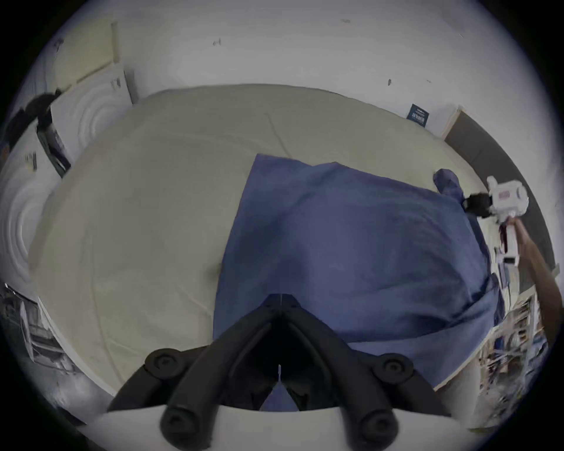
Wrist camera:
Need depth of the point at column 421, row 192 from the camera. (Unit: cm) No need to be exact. 27
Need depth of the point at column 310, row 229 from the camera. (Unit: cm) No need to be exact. 20
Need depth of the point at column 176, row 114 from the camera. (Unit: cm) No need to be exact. 37
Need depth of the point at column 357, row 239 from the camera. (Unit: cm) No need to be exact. 21
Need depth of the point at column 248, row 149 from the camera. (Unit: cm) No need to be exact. 28
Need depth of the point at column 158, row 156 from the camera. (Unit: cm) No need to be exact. 26
